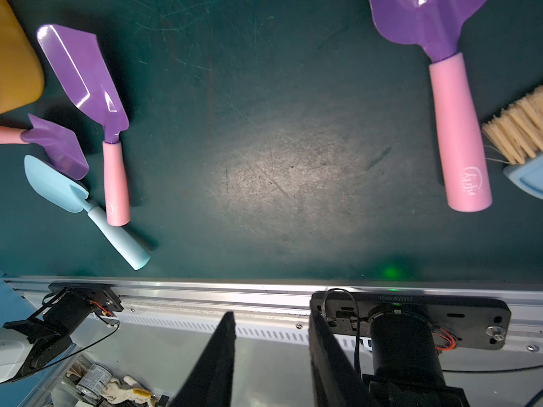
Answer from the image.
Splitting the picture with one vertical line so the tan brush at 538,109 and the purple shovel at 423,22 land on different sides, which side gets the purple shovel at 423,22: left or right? left
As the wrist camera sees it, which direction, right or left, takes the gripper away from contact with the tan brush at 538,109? left
